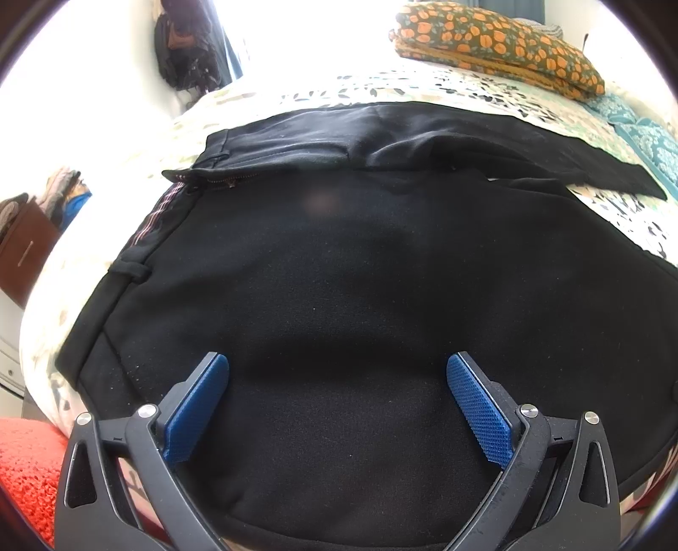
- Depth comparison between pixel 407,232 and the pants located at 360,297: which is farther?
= pixel 407,232
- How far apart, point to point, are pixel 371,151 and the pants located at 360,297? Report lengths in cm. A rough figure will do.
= 13
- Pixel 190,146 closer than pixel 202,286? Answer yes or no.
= no
